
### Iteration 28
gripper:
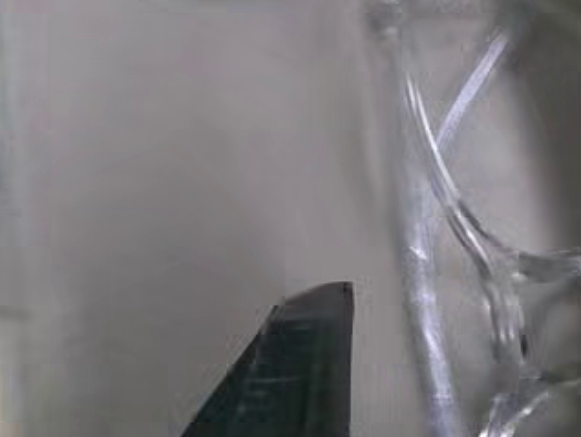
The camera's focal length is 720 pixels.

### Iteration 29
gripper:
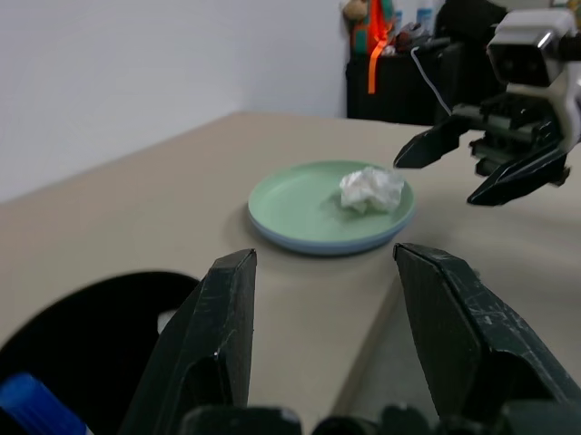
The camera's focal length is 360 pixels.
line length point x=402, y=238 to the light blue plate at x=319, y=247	102 millimetres.
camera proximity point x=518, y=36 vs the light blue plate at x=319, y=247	Point x=518, y=36.
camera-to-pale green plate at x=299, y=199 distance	469 millimetres.
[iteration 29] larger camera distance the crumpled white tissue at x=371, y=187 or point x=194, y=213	Point x=194, y=213.
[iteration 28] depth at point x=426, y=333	128 millimetres.
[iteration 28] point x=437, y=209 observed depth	133 millimetres.
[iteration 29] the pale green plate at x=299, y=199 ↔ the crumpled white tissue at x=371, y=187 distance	113 millimetres.
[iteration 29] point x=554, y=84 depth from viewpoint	243 millimetres.
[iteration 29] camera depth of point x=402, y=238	390 millimetres.
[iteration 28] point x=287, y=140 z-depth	150 millimetres.
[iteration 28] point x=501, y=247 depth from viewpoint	126 millimetres.
